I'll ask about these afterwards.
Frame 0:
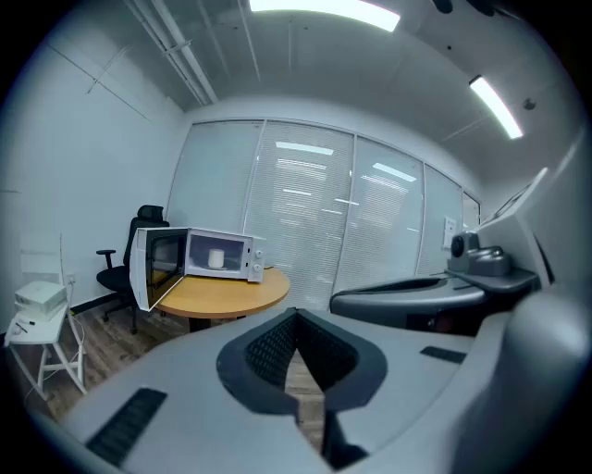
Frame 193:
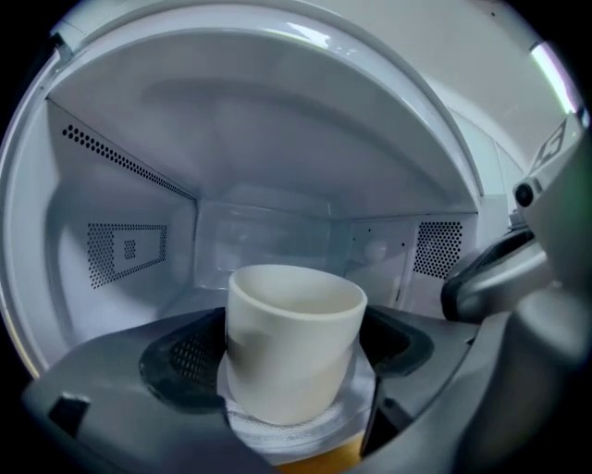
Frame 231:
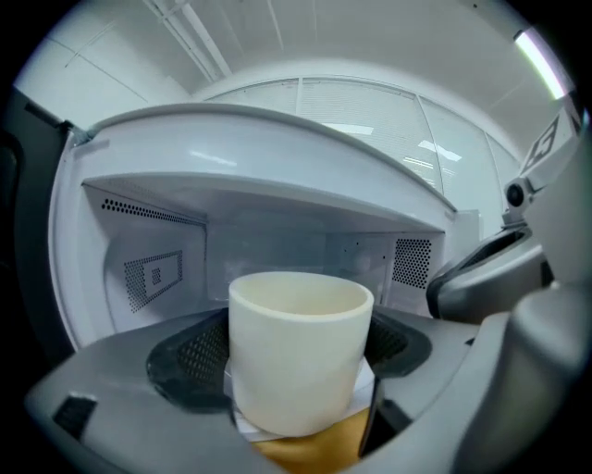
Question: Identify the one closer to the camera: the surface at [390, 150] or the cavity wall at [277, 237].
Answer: The cavity wall at [277, 237]

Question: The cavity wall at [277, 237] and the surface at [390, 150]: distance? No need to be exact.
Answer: ~3 feet

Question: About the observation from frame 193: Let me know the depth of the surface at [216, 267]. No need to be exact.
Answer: ~1 foot

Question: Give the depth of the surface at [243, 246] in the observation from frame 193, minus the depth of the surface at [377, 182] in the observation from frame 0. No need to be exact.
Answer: -4 feet

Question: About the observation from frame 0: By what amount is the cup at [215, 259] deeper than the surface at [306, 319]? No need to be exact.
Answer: ~2 feet

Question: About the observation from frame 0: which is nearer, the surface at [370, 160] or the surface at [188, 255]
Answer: The surface at [188, 255]

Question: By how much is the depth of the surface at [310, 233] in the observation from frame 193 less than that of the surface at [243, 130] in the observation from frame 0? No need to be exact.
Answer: 4 feet

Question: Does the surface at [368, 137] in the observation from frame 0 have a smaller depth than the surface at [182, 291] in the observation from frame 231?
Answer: Nope

